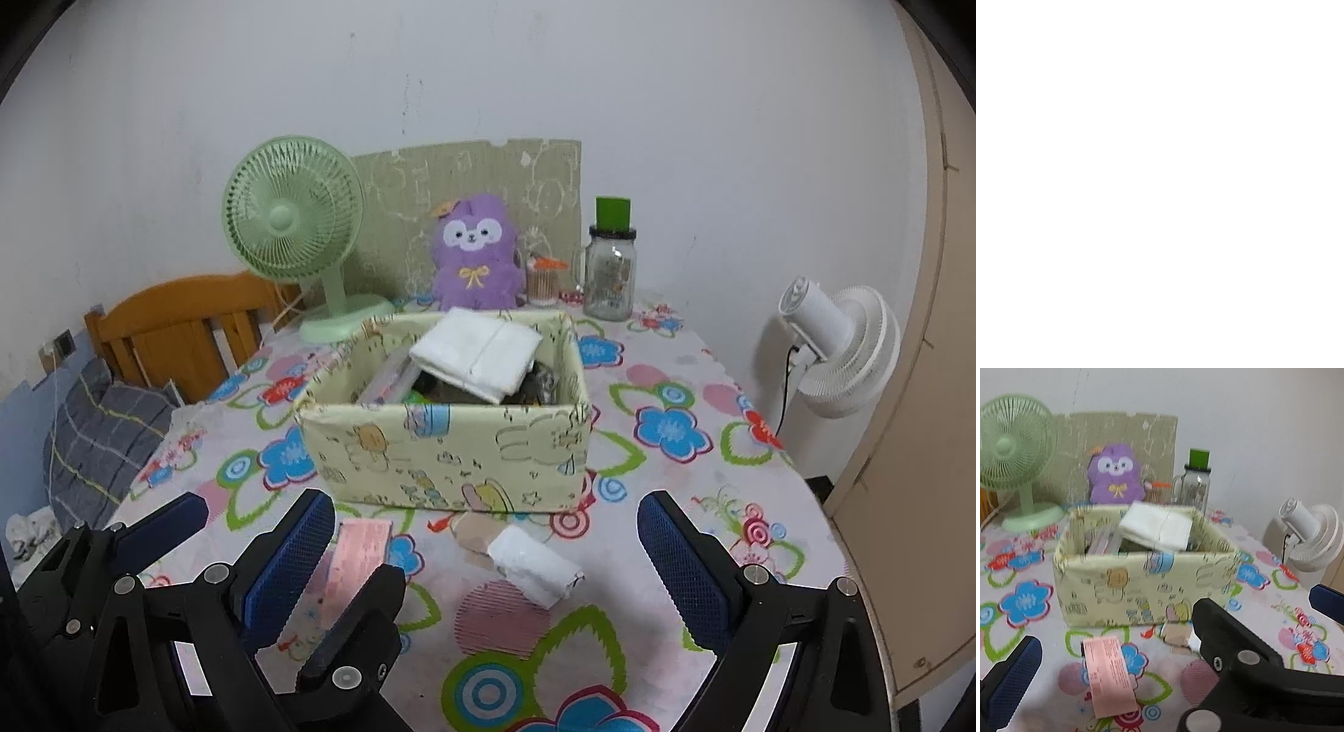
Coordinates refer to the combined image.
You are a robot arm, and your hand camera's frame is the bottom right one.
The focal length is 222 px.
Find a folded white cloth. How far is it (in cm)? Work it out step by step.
Location: (1159, 528)
Opposite edges: (1121, 519), (1189, 535)
Span in pixels = √((1189 − 1121)² + (535 − 519)²) = 70 px
Physical span ≈ 9.0 cm
Depth = focal length × physical span ÷ span in pixels = 222 × 9.0 ÷ 70 = 28.5 cm
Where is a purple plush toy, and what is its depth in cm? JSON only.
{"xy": [1115, 475], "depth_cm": 50.9}
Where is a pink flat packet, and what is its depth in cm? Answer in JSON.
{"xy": [1109, 676], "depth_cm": 19.7}
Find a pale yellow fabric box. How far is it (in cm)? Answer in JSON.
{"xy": [1144, 590], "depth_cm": 22.1}
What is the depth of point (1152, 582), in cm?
21.7
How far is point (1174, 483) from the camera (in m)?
0.56
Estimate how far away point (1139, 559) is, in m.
0.20
